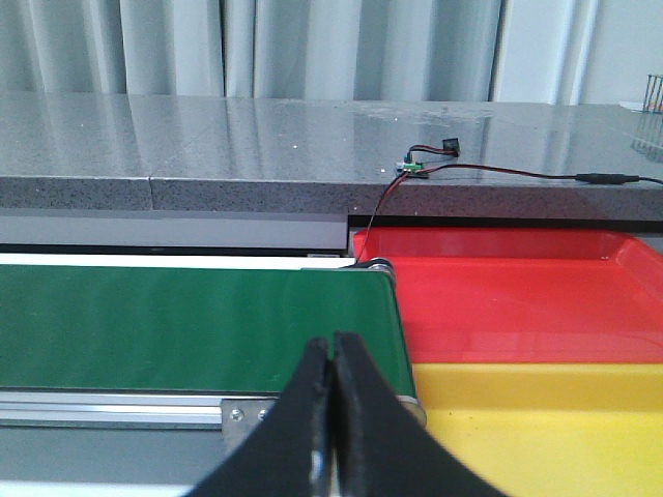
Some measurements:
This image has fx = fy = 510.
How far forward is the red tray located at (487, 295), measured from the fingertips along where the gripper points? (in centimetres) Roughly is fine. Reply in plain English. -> The remaining forward travel before the fingers are even with the red tray located at (487, 295) is 38 centimetres.
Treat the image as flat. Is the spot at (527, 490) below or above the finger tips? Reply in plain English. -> In the image, the spot at (527, 490) is below the finger tips.
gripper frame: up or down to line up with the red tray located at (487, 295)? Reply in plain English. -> To aim directly at the red tray located at (487, 295), the end effector must shift, in its own frame, down.
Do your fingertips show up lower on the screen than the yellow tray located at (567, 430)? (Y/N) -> N.
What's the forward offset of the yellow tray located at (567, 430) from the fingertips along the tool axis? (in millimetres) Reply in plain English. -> In the pointing direction, the distance still to close between the jaws and the yellow tray located at (567, 430) is 187 millimetres.
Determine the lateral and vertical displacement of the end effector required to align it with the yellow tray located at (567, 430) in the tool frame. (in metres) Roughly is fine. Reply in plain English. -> To center the yellow tray located at (567, 430) on the tool axis, the gripper moves 0.16 metres to the right and 0.18 metres down.
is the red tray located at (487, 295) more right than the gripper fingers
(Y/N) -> Y
